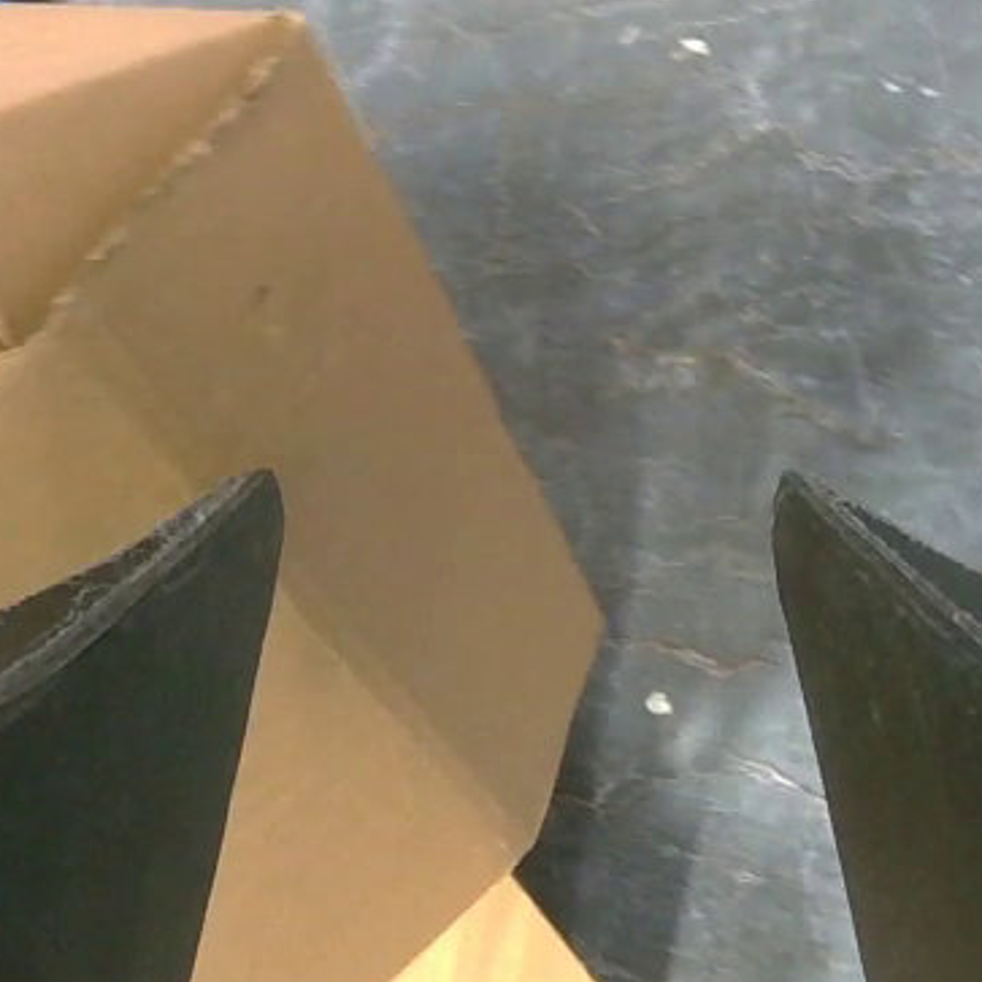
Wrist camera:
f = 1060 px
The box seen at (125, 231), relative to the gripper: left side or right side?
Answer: Left.
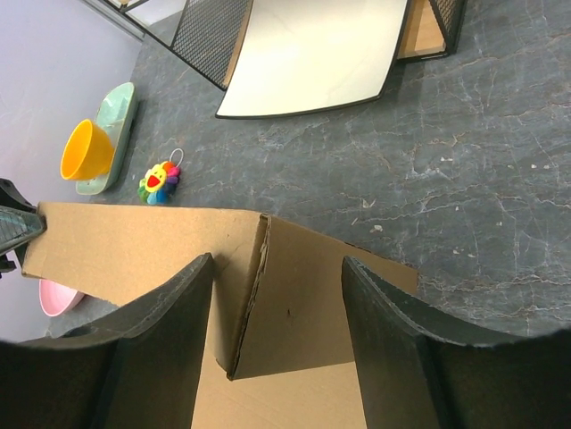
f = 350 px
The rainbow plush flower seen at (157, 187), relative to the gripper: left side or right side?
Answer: Left.
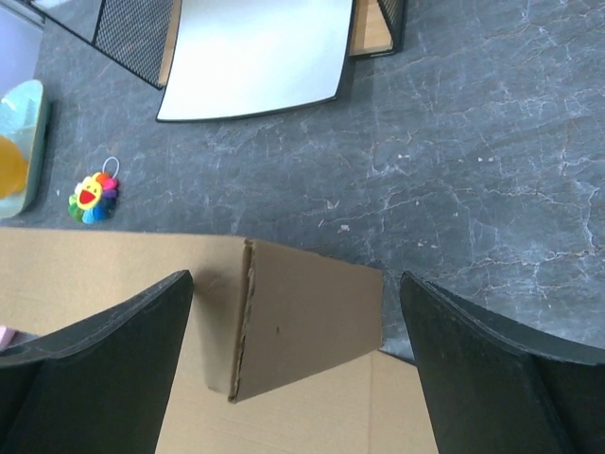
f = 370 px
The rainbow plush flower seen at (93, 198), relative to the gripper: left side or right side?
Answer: Left.
